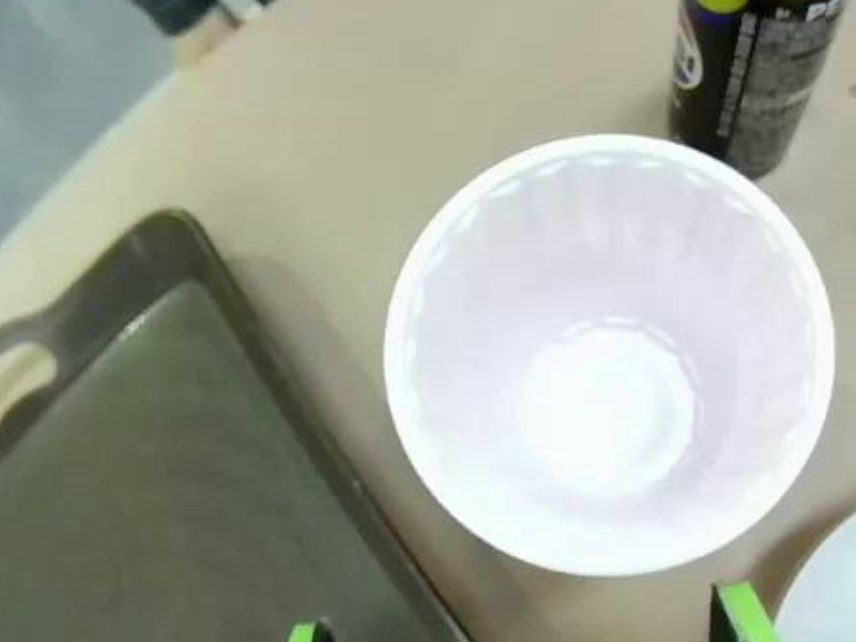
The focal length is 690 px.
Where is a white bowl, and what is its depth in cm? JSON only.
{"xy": [611, 332], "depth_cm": 23.6}
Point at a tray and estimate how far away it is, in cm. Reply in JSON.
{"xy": [98, 581], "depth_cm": 25.8}
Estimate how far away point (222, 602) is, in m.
0.247
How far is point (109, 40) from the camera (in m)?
1.428
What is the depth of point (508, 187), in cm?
15.5
